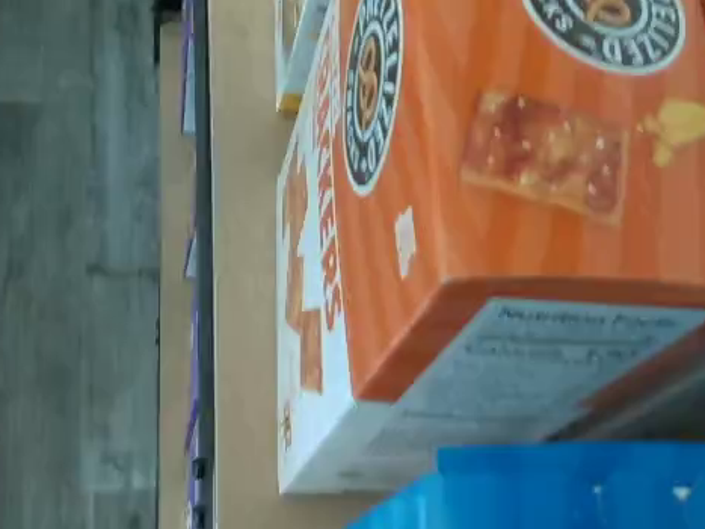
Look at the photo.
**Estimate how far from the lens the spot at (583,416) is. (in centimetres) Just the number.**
26.1

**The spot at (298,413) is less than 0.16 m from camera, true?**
No

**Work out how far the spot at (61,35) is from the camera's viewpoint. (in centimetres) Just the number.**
127.2

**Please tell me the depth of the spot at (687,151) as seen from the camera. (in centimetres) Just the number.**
18.7

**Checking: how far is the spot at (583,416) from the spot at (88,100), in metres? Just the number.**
1.095

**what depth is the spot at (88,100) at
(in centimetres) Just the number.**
123.9

